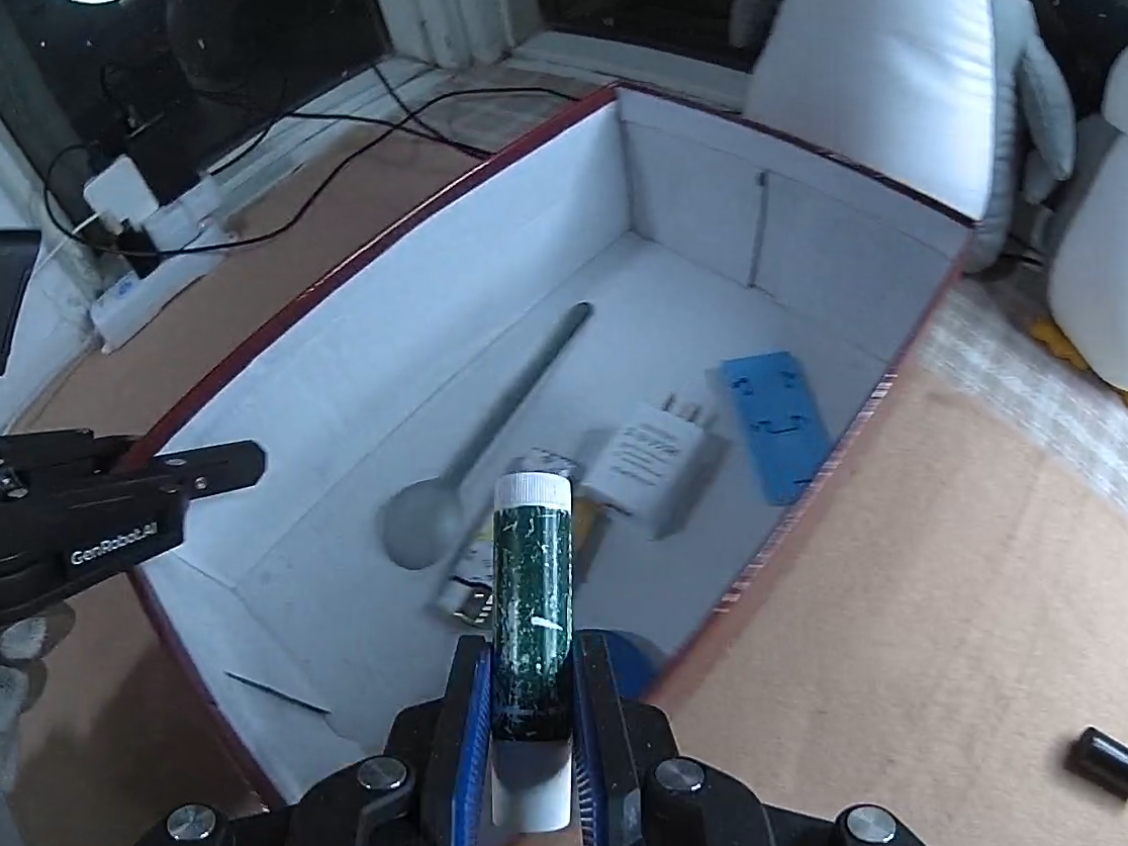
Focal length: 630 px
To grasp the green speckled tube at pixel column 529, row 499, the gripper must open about 0.5in.
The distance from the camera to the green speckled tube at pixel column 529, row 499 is 4.9in.
